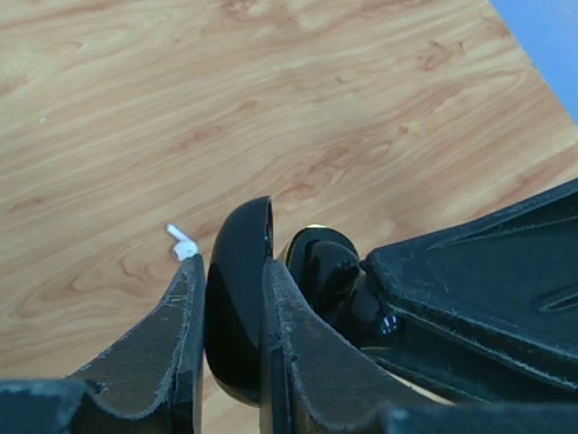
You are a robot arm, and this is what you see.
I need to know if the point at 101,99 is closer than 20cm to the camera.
No.
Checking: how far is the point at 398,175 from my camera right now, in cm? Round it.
Roughly 59cm.
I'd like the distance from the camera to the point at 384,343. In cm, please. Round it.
Somewhere near 14cm.
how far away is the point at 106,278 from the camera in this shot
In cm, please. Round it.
About 42cm.
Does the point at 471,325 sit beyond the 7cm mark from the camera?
Yes.
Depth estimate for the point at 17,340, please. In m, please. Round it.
It's about 0.38m away.
